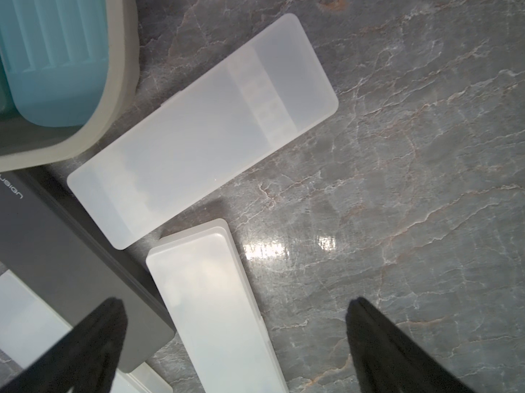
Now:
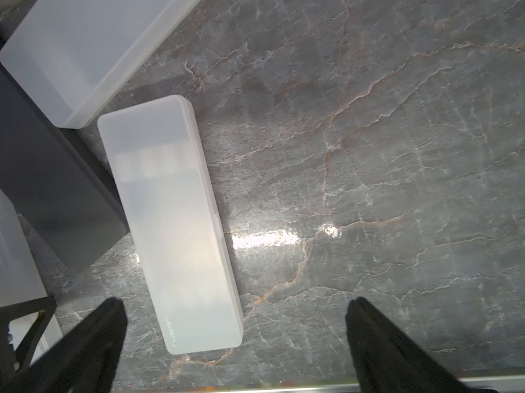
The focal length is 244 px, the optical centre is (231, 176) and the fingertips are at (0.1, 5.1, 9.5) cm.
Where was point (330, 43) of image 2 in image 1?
[395, 177]
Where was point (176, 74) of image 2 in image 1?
[250, 193]
